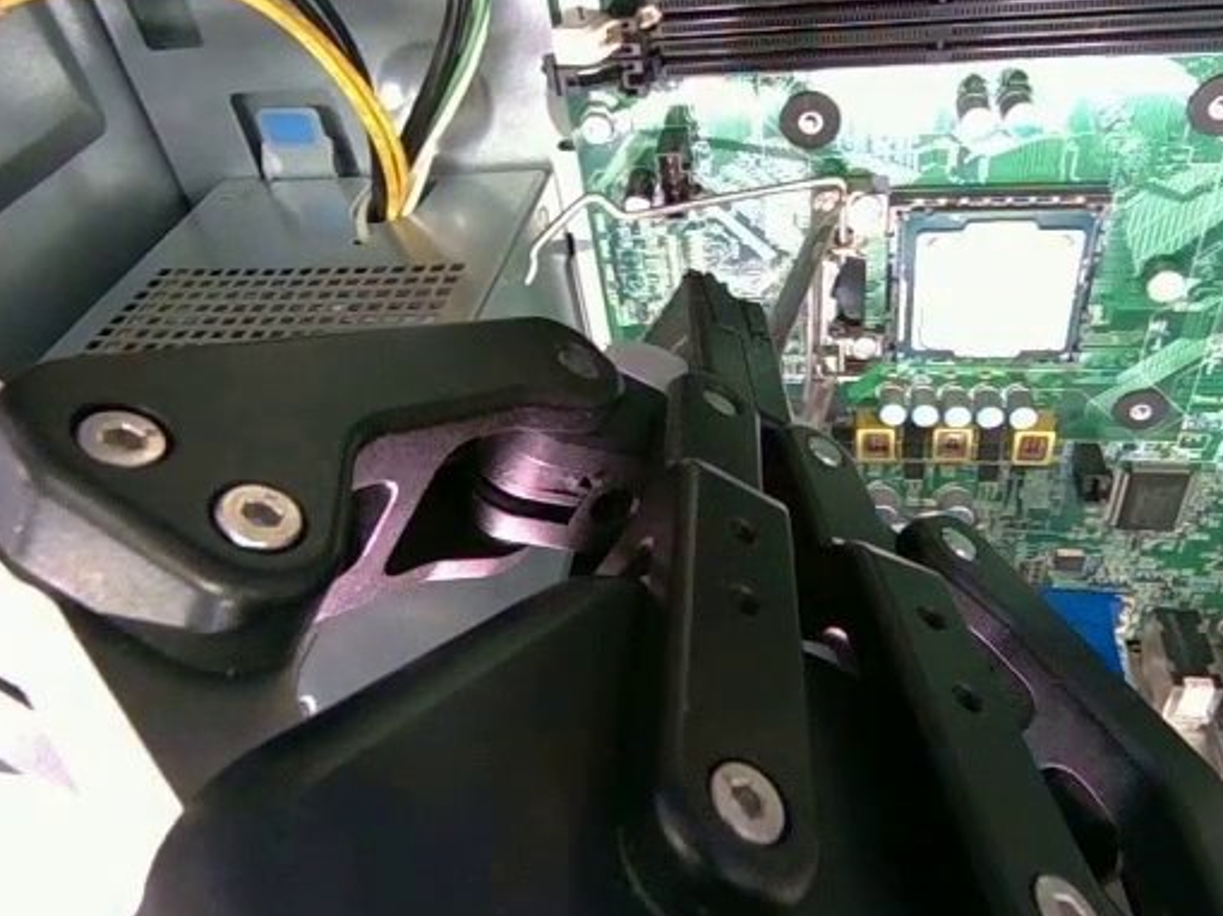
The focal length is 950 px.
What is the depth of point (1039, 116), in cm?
18.0
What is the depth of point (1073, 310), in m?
0.20
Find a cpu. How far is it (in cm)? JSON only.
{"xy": [998, 286], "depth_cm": 19.9}
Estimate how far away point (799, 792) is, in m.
0.07
